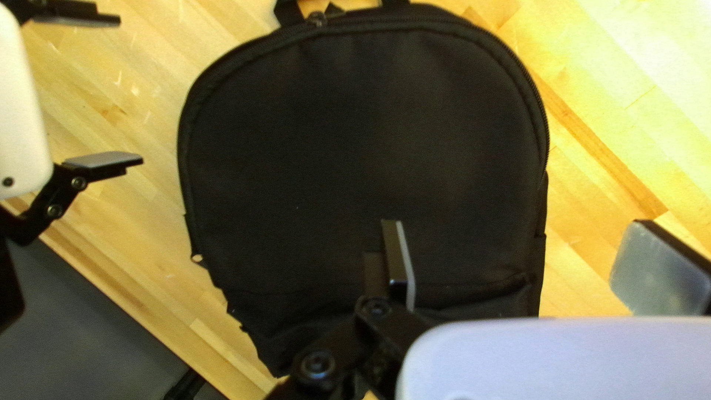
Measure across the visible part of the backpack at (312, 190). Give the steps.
Real span ≈ 30.8 cm
Opposite edges: (186, 221), (548, 134)
Span in pixels = √((548 − 186)² + (221 − 134)²) = 372 px
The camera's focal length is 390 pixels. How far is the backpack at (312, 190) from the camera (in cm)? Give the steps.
Distance from the camera = focal length × real span / span in pixels = 390 × 30.8 / 372 = 32.3 cm
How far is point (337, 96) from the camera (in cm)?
29.6
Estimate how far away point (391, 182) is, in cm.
31.5
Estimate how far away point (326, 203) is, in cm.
33.4
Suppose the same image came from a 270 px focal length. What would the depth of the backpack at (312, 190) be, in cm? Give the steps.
Distance from the camera = focal length × real span / span in pixels = 270 × 30.8 / 372 = 22.4 cm
